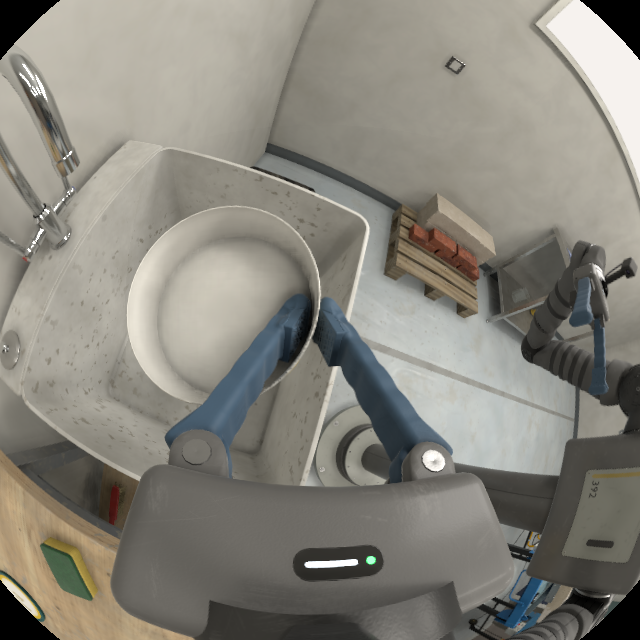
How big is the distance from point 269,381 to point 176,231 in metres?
0.13

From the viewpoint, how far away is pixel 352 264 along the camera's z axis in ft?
1.50

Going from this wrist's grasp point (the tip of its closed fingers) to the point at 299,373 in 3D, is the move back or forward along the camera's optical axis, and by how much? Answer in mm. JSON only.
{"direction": "forward", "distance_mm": 326}

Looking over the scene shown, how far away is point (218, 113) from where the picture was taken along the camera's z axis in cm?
66.2

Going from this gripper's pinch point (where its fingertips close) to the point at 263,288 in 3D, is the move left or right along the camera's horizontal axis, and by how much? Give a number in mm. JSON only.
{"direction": "left", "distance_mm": 35}

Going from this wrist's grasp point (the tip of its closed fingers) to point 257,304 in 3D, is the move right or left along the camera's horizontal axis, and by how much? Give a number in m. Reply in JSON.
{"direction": "left", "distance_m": 0.039}

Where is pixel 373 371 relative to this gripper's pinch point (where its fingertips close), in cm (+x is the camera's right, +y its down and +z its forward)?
(3.2, 2.8, -6.3)

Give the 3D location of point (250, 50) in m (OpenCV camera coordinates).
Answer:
(-0.262, -1.018, 0.509)

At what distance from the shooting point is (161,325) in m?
0.17

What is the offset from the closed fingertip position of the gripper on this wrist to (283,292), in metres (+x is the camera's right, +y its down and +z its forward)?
(-0.020, -0.017, 0.003)

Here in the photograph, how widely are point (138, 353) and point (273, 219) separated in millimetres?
127

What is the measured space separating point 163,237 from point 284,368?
0.424 ft

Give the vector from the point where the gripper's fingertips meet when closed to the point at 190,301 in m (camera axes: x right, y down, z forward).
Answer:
(-0.093, -0.011, -0.003)

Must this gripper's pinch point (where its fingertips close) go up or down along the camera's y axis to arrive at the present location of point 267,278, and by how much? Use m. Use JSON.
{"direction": "up", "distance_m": 0.028}

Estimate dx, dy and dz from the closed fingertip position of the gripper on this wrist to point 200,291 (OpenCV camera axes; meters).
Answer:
(-0.086, -0.019, 0.000)

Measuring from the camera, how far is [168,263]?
0.549 ft

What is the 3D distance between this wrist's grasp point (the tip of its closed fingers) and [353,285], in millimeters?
249

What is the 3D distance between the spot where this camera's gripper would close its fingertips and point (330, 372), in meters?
0.20

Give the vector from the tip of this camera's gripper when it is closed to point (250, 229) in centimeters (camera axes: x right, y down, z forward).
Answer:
(-4.7, -6.6, 0.1)

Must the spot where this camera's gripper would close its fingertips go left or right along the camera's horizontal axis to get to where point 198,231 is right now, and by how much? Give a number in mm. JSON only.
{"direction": "left", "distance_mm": 86}
